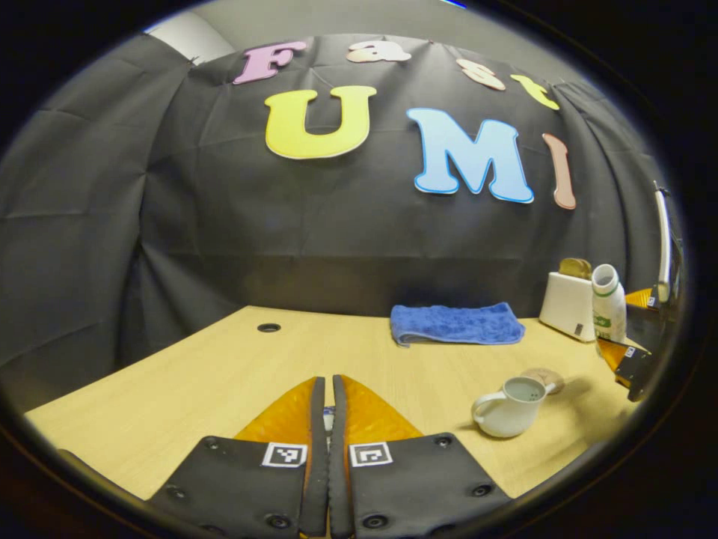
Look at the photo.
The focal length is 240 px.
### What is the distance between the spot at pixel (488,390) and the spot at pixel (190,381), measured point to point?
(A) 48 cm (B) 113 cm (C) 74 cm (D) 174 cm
A

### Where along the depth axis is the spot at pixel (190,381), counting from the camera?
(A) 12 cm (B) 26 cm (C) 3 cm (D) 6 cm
B

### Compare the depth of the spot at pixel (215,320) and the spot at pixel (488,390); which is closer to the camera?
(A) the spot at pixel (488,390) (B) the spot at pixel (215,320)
A

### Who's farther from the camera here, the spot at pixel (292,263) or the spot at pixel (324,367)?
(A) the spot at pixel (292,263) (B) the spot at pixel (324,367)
A

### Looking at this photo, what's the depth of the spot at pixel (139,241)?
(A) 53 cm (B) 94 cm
A

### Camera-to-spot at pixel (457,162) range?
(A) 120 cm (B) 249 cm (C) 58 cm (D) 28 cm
C

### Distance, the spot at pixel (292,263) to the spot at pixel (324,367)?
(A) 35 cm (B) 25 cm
A

